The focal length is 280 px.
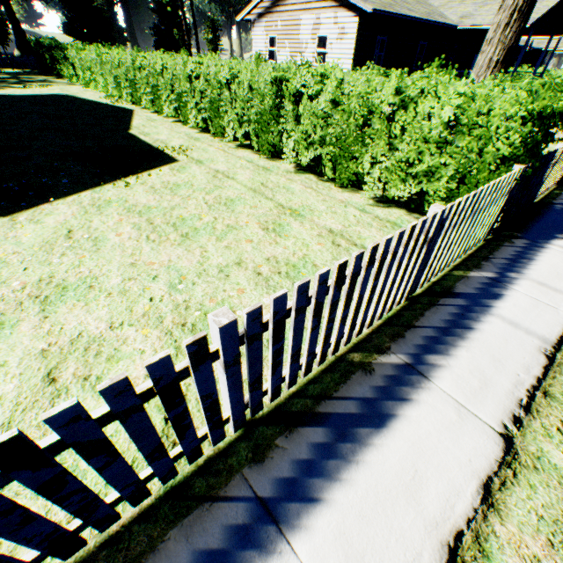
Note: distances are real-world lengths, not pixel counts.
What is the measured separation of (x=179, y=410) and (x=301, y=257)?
3.10 meters

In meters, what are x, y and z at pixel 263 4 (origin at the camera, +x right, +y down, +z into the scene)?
(-1.29, -19.75, 20.09)

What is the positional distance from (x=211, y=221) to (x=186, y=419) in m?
4.04

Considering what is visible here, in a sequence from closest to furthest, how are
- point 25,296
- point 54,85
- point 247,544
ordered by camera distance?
point 247,544 < point 25,296 < point 54,85

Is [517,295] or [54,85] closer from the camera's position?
[517,295]

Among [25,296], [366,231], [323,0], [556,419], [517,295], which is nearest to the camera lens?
[556,419]

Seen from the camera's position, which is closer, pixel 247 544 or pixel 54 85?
pixel 247 544

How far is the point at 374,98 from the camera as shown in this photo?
5.20 m

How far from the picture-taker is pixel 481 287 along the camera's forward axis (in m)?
3.80

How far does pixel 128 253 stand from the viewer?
4270 mm

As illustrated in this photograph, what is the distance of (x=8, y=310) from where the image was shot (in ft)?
10.7

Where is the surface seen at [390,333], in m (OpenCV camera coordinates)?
(1.19, 0.57, 3.08)

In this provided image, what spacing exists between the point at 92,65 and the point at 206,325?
22597 millimetres

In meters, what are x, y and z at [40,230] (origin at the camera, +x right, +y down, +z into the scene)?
(-4.01, -0.84, 4.70)

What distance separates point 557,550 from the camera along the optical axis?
175 cm

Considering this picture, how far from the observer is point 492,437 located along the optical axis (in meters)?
2.27

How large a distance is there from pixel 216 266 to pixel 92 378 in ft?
6.61

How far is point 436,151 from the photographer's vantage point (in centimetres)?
477

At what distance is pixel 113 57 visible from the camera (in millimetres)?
14477

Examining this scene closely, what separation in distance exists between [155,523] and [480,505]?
216cm

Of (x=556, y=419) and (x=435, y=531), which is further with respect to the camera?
(x=556, y=419)

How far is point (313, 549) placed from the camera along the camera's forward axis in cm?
171

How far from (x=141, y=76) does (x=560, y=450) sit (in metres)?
16.9
